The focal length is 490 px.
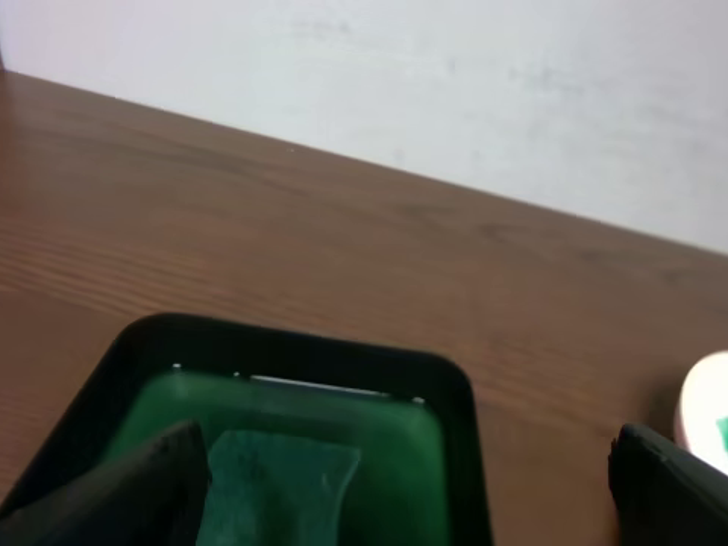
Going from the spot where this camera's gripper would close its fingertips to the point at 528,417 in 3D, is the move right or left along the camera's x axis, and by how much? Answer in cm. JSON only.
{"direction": "right", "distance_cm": 9.7}

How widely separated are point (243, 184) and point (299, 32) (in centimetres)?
16.5

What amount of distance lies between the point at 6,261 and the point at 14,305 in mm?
48

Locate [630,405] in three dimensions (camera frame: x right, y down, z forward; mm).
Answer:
(187, 93, 328)

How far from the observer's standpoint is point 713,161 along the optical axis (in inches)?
19.74

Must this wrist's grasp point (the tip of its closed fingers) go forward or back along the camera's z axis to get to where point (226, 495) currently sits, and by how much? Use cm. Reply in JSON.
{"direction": "forward", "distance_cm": 11.6}

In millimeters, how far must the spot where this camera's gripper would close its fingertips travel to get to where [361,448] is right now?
182

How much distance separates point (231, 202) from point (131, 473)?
397 millimetres

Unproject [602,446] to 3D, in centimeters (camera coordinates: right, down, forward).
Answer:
(15.1, 11.0, 29.6)

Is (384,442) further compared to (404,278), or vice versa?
(404,278)

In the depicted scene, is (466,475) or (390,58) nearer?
(466,475)

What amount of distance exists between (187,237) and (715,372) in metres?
0.39

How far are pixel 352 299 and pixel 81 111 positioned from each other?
1.266 ft

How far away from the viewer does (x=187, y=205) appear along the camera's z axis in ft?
1.43

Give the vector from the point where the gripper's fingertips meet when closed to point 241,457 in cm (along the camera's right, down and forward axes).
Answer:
(-6.2, 4.8, 13.0)

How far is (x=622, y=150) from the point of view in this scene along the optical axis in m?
0.51

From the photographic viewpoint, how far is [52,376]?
0.905 feet

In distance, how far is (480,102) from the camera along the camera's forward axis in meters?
0.51

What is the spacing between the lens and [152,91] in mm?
559

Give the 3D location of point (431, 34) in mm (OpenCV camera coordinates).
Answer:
(67, -237, 482)

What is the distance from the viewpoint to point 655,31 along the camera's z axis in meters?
0.45

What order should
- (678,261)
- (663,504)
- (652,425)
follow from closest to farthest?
(663,504) → (652,425) → (678,261)

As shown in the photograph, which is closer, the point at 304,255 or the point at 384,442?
the point at 384,442

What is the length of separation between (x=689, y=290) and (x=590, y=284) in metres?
0.12

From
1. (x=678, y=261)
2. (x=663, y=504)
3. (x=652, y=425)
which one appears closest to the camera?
(x=663, y=504)

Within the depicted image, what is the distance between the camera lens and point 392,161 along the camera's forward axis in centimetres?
56.0

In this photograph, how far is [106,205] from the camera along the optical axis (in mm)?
415
